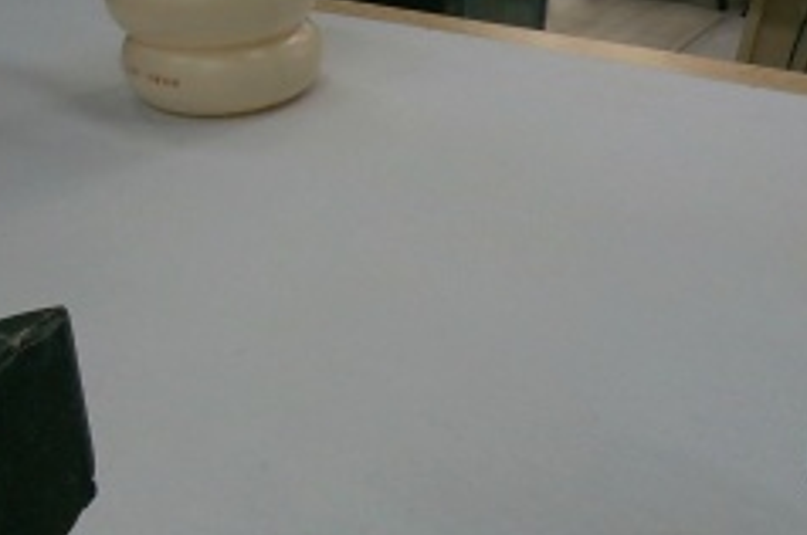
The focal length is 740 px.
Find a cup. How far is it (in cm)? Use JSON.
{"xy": [215, 25], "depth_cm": 33.2}
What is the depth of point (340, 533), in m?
0.168
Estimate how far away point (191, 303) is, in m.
0.241
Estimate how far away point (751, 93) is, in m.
0.375
